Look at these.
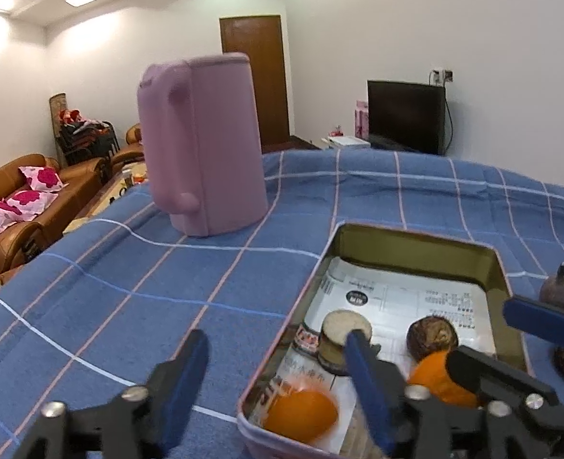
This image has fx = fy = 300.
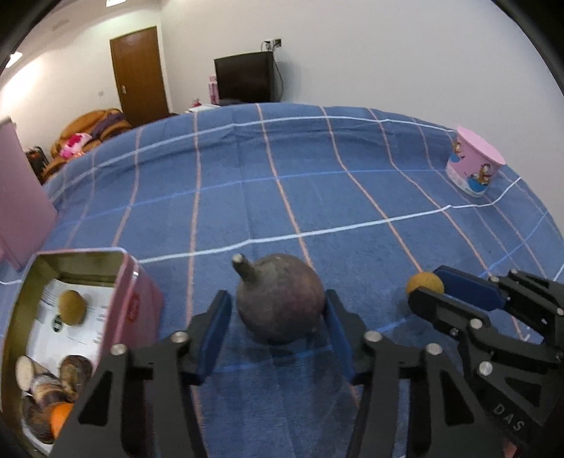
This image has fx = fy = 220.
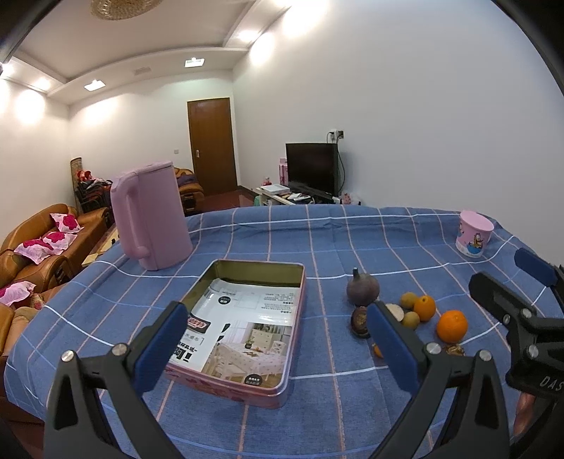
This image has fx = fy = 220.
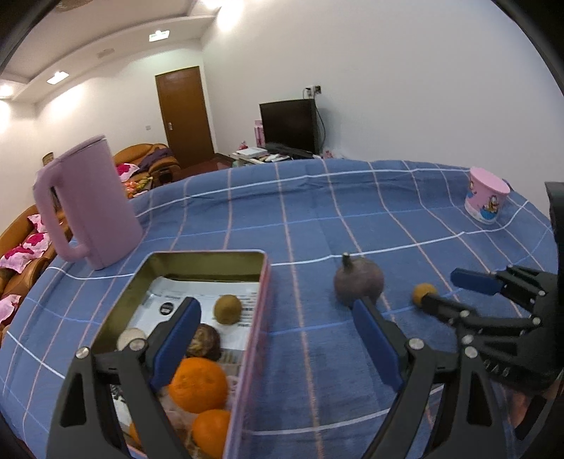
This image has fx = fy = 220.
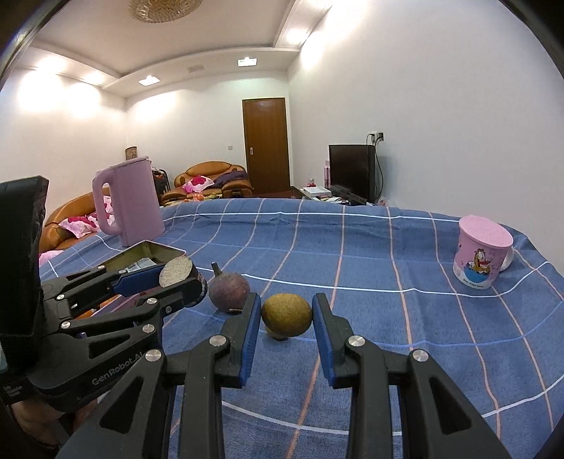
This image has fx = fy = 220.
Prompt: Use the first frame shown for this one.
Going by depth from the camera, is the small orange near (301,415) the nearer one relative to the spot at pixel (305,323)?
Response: Yes.

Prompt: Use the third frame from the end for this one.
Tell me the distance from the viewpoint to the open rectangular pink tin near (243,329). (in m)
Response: Approx. 0.264 m.

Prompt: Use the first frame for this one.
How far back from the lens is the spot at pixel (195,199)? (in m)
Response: Approx. 0.322 m.

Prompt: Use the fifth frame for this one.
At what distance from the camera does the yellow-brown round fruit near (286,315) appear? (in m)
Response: Approx. 0.111 m.

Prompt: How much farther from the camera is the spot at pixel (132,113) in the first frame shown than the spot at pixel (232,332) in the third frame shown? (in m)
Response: 3.248 m.

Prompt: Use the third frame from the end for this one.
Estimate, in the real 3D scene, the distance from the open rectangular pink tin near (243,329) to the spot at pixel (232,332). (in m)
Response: Approx. 0.016 m.

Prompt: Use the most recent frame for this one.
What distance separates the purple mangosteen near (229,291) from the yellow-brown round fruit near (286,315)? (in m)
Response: Approx. 0.131 m.

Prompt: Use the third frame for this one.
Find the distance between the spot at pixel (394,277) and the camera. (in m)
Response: Approx. 0.335 m.

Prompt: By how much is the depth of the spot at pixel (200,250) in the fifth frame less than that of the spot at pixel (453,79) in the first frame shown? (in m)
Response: 0.927 m.

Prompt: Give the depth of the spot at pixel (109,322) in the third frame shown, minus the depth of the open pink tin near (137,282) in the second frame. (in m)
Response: 0.149 m.

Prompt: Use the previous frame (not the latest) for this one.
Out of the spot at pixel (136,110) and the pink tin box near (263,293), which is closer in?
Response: The pink tin box near (263,293).

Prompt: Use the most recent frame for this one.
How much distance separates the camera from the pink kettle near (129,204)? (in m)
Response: Approx. 0.423 m.

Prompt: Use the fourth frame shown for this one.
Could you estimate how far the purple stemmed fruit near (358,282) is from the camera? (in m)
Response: Approx. 0.174 m.

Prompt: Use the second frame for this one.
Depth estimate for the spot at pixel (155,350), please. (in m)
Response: Approx. 0.067 m.

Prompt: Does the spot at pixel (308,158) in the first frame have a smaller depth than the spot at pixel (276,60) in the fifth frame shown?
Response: Yes.

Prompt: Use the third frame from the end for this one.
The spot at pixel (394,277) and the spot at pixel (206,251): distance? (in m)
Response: Approx. 0.388 m.

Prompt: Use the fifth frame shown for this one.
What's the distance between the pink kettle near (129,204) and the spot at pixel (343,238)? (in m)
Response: Approx. 0.493 m.

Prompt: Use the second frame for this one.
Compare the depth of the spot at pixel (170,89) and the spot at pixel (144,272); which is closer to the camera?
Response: The spot at pixel (144,272).

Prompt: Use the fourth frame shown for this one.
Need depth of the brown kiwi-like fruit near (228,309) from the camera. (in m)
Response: Approx. 0.189 m.

